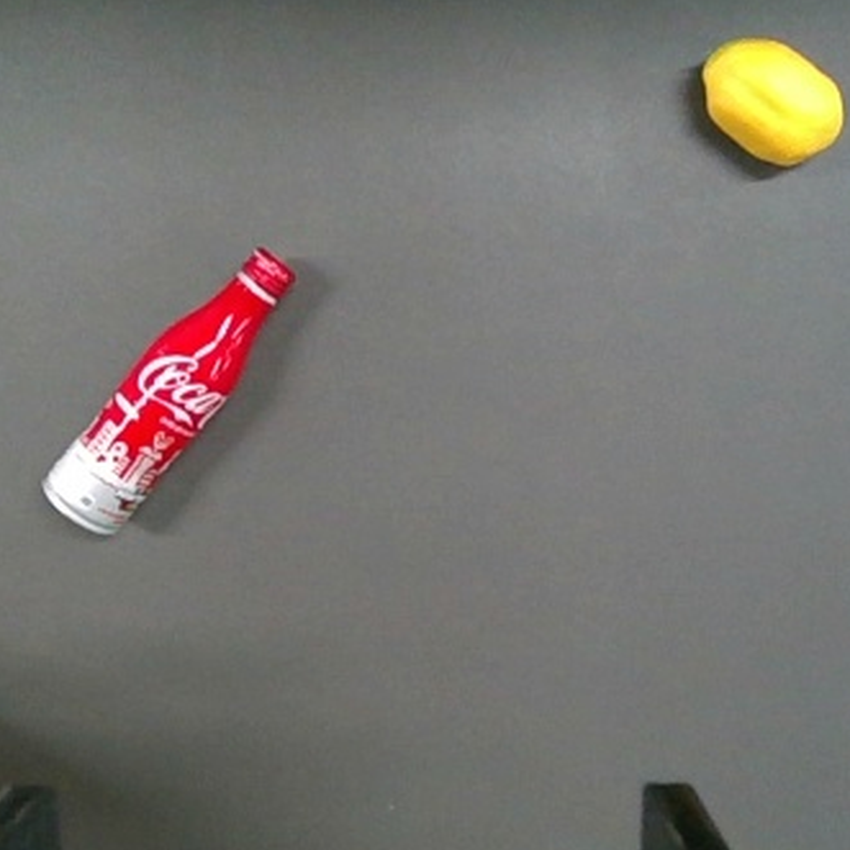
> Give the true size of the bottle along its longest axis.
18.9 centimeters
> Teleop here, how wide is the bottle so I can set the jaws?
5.0 centimeters
